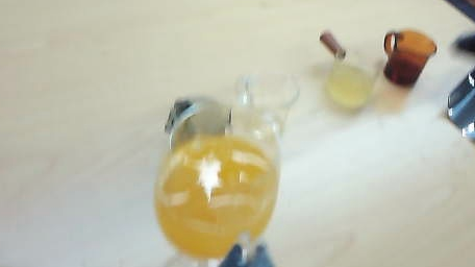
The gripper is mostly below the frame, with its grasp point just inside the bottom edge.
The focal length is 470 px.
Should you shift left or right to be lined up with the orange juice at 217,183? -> left
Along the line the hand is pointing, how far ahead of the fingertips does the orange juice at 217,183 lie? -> about 0.148 m
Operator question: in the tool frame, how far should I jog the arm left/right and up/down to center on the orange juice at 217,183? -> left 0.036 m / down 0.111 m
